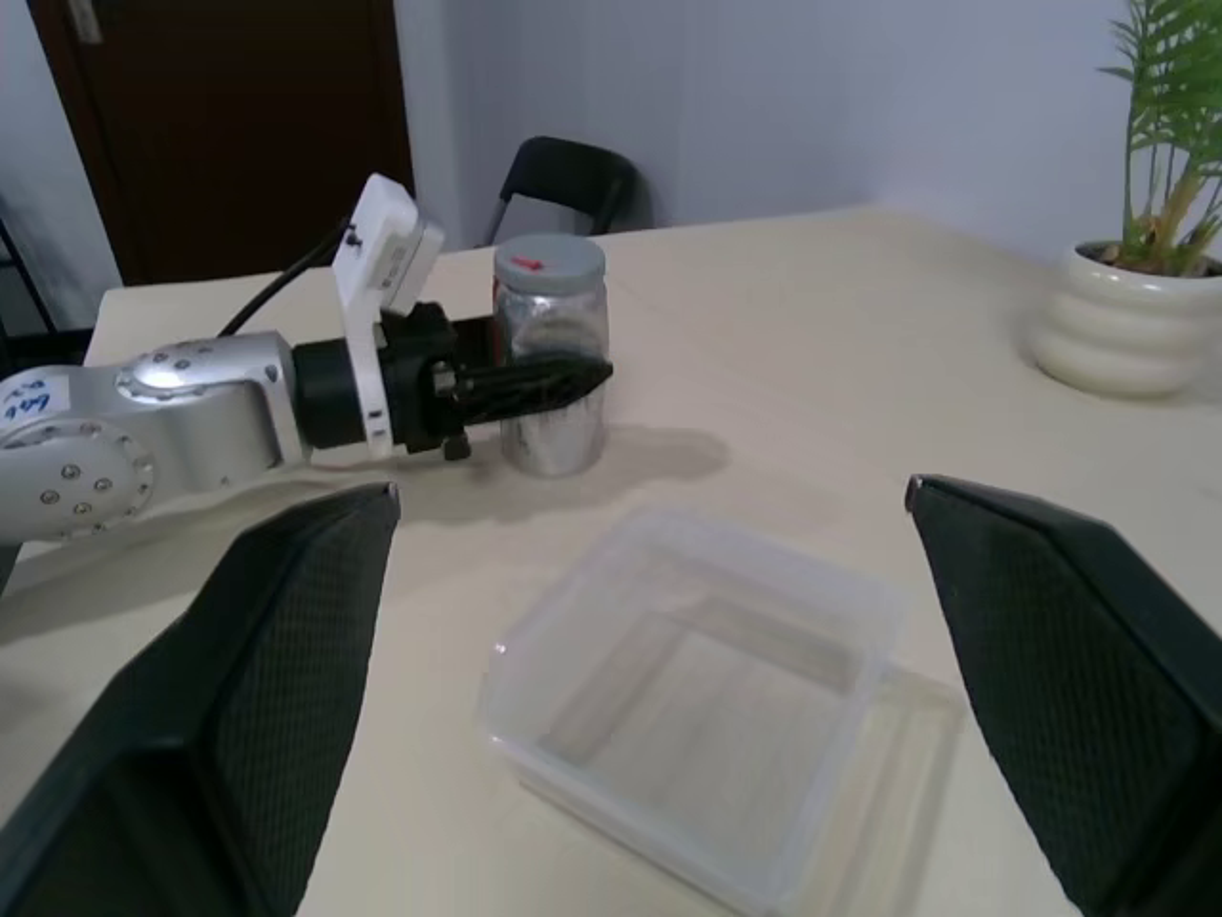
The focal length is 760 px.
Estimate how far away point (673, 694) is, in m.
0.28
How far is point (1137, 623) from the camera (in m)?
0.06
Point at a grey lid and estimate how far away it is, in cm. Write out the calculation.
Position in the image: (554, 266)
Opposite edges: (495, 263), (604, 263)
Size in pixels = 604 - 495 = 109 px
True size: about 5.0 cm
Depth = focal length * true size / size in pixels = 760 * 5.0 / 109 = 34.9 cm
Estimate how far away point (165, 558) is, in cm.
35.0
